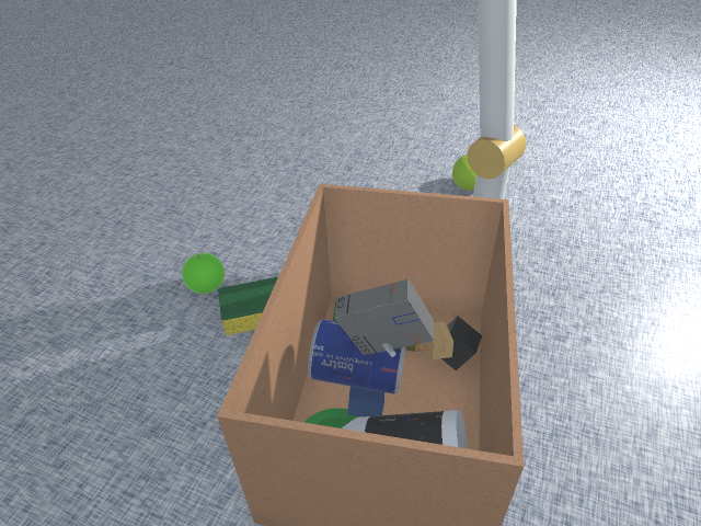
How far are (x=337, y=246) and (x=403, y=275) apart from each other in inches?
4.42

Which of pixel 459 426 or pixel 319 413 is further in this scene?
pixel 319 413

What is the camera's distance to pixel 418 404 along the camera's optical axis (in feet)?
2.331

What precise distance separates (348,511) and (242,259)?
0.538 m

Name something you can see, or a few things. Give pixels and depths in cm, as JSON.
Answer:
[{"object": "block", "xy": [440, 342], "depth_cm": 67.8}, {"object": "sponge", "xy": [244, 305], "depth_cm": 81.1}, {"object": "box", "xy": [385, 317], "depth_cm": 53.9}]

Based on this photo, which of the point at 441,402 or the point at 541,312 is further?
the point at 541,312

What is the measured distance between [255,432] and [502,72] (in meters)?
0.605

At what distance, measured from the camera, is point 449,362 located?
2.414ft

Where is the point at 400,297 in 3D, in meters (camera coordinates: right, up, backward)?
(0.050, -0.035, -0.523)

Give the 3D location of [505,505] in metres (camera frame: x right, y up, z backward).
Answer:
(0.137, -0.215, -0.461)

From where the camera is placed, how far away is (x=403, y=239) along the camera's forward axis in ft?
2.501

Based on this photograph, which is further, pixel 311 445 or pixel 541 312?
pixel 541 312

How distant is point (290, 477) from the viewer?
506 millimetres

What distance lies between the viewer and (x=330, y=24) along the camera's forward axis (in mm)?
1992

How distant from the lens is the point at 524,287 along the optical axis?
2.890 ft

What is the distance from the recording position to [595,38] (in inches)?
70.49

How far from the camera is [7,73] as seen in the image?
1.696 metres

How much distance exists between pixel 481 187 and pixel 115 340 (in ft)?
2.115
